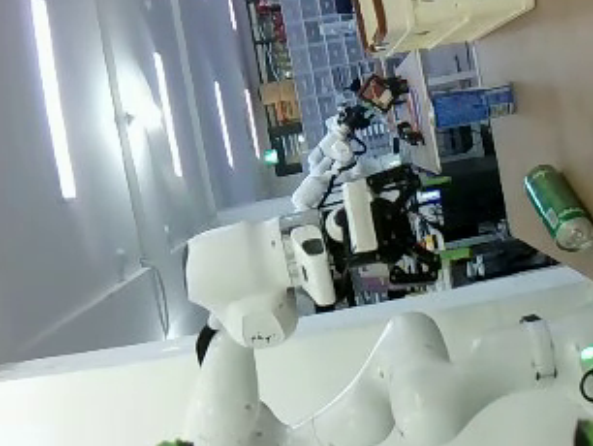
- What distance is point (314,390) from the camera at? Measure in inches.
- About 73.6 in from the camera.
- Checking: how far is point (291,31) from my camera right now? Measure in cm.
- Looks like 611.4 cm.
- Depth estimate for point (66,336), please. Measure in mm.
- Maybe 2758 mm.
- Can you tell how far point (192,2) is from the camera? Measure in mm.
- I'd estimate 5532 mm.
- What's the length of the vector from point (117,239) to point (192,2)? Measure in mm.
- Looks like 2742 mm.
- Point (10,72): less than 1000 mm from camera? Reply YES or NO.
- NO.
